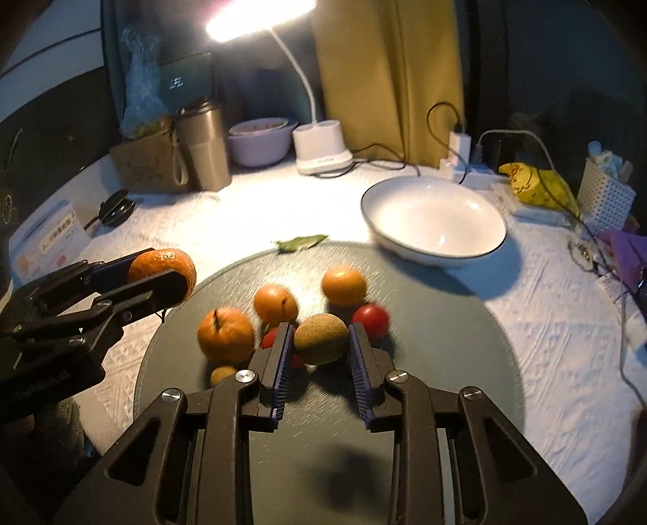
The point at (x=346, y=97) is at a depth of 15 in.
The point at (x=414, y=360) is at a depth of 6 in.
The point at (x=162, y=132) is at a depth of 13 in.
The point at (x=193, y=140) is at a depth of 13 in.
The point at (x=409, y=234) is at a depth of 10 in.
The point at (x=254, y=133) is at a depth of 15 in.
